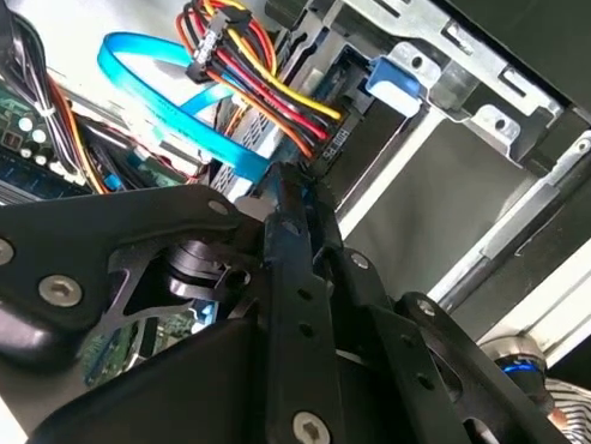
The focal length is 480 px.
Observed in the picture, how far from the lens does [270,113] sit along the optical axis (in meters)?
0.151

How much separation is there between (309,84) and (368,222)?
146mm

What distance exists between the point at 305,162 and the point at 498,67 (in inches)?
2.46

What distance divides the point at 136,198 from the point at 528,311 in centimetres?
41.3

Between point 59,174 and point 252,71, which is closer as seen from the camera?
point 252,71

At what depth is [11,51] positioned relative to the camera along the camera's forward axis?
192 mm

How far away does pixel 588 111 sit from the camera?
0.139 meters

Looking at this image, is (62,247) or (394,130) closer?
(62,247)

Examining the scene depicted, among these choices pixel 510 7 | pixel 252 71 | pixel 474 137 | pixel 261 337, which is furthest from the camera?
pixel 474 137

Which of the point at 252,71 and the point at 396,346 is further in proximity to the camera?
the point at 252,71

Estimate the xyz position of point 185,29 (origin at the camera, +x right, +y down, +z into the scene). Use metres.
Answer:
(-0.036, -0.063, 0.153)

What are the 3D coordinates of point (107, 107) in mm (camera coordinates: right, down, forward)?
(-118, -72, 291)

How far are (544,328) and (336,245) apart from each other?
1.264 ft

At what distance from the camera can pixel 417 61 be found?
0.141 meters

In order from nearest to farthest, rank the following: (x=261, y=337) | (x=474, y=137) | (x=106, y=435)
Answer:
(x=106, y=435)
(x=261, y=337)
(x=474, y=137)

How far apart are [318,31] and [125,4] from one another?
0.142 meters

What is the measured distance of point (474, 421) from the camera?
0.105 m

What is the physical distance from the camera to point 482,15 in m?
0.123

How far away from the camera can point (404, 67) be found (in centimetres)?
14.3

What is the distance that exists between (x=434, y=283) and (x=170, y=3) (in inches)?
8.30

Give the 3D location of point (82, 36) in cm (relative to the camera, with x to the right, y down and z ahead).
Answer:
(-12.5, -10.9, 27.1)

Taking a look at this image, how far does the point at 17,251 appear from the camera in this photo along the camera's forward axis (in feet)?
0.229

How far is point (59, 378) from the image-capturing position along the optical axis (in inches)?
2.60
